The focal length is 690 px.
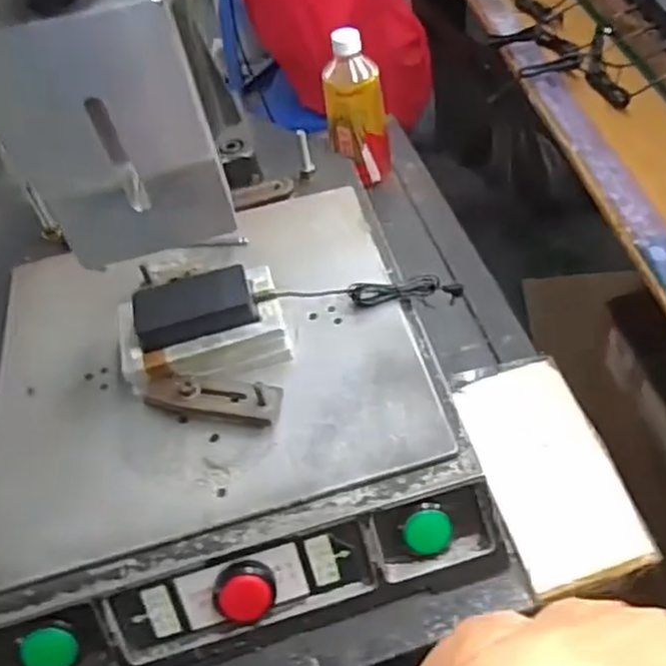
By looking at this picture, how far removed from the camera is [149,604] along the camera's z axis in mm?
517

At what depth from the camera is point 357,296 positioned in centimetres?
61.6

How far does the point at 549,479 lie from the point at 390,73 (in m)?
0.951

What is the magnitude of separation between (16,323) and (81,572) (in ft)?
0.850

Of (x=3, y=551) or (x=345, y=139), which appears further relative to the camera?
(x=345, y=139)

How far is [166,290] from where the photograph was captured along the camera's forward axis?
0.587 meters

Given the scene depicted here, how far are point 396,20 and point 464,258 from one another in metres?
0.719

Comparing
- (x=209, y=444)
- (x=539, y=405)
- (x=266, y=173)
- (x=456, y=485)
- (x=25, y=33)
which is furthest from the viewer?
(x=266, y=173)

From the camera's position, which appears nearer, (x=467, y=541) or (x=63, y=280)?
(x=467, y=541)

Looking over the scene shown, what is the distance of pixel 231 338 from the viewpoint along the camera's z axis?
0.570 metres

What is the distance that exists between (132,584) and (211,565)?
0.179 ft

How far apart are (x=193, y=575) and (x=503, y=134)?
1.231 metres

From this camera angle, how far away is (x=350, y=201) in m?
0.722

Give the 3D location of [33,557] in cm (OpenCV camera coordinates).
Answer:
(-21.1, 15.9, 51.8)

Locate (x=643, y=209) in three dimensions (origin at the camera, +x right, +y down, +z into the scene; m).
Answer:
(0.301, -0.120, 0.646)

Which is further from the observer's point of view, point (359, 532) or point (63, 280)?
point (63, 280)

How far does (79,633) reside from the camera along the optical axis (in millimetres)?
519

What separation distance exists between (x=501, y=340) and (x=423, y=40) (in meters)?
0.823

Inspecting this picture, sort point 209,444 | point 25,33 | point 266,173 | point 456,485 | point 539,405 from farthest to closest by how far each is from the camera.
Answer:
point 266,173
point 539,405
point 209,444
point 456,485
point 25,33

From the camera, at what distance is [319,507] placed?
51.3cm

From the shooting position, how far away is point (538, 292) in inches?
62.11

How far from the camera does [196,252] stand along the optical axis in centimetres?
71.1

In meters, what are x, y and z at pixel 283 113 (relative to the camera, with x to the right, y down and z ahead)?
(-0.097, -0.444, 1.409)
